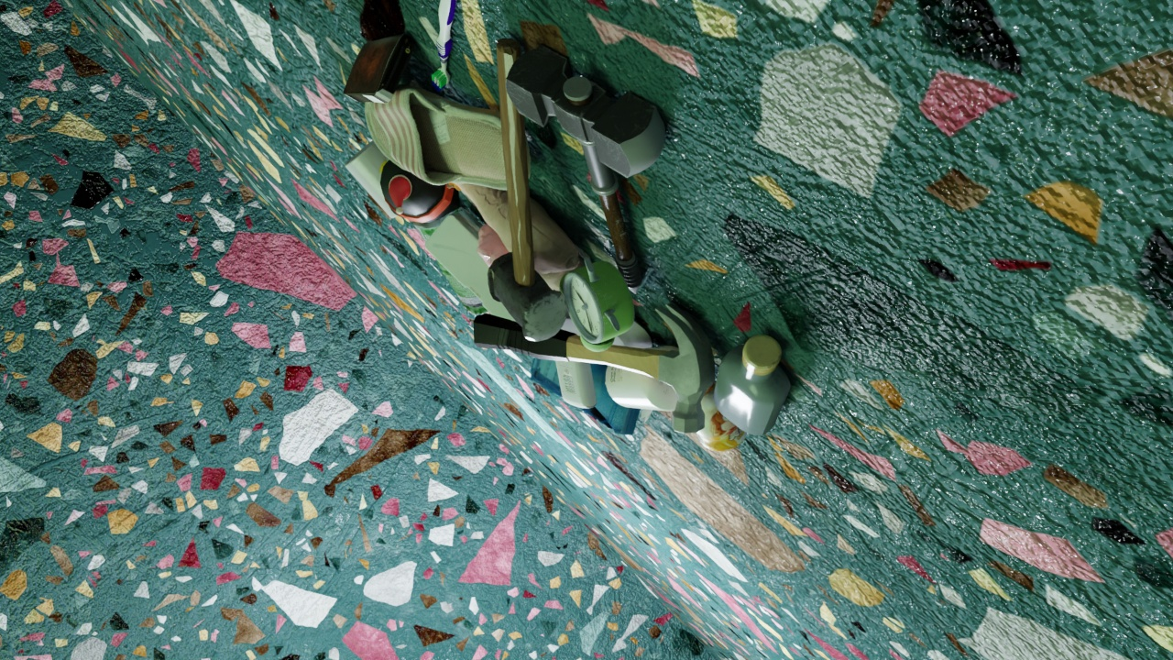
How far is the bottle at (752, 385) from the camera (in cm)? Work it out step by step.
Edge pixels: (754, 335), (754, 435)
Physical size across the line of sight ≈ 10.0 cm
Apparent size = 435 - 335 = 100 px
Focal length ≈ 840 px
Depth = focal length * physical size / apparent size = 840 * 10.0 / 100 = 84.0 cm
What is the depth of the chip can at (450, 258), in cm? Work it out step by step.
Edge pixels: (438, 220), (484, 310)
Physical size across the line of sight ≈ 15.3 cm
Apparent size = sqrt((484 - 438)^2 + (310 - 220)^2) = 101 px
Depth = focal length * physical size / apparent size = 840 * 15.3 / 101 = 127.2 cm
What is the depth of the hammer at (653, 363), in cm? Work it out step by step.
Edge pixels: (474, 319), (703, 418)
Physical size across the line of sight ≈ 29.0 cm
Apparent size = sqrt((703 - 474)^2 + (418 - 319)^2) = 249 px
Depth = focal length * physical size / apparent size = 840 * 29.0 / 249 = 97.8 cm
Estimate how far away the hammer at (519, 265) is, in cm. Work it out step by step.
Edge pixels: (498, 42), (551, 338)
Physical size across the line of sight ≈ 29.6 cm
Apparent size = sqrt((551 - 498)^2 + (338 - 42)^2) = 301 px
Depth = focal length * physical size / apparent size = 840 * 29.6 / 301 = 82.6 cm
